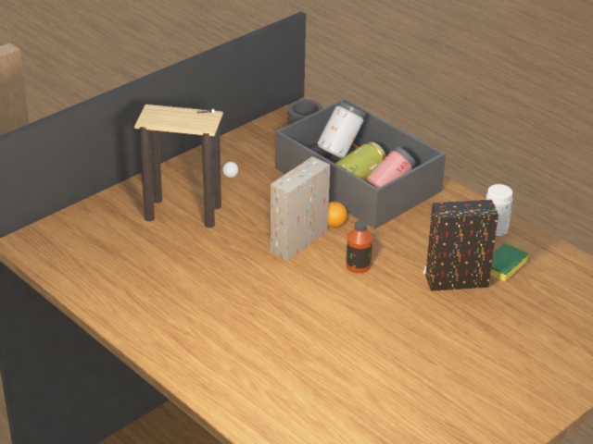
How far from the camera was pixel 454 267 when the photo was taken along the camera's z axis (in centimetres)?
303.7

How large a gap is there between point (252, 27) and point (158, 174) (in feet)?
9.60

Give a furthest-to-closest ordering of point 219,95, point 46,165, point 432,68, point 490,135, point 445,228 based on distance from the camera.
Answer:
point 432,68 → point 490,135 → point 219,95 → point 46,165 → point 445,228

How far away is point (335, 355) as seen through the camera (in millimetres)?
2879

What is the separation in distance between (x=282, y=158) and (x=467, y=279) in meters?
0.67

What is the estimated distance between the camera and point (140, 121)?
123.54 inches

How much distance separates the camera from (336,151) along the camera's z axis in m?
3.35

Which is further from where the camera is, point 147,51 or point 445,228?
point 147,51

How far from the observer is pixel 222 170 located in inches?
135.50

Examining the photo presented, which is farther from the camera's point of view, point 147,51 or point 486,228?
point 147,51

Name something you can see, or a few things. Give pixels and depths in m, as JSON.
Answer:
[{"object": "jar", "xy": [391, 167], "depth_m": 3.327}, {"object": "box", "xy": [299, 208], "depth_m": 3.107}]

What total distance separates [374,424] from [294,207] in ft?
2.05

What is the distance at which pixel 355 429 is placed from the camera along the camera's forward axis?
2691 mm

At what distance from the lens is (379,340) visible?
9.587 feet

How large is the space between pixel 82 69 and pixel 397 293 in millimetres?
3066

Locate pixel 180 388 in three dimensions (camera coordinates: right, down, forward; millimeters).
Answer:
(-254, 365, 2782)

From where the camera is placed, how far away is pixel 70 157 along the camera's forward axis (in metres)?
3.27

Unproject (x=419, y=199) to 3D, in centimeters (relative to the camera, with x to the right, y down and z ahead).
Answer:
(32.4, -6.0, 335.8)
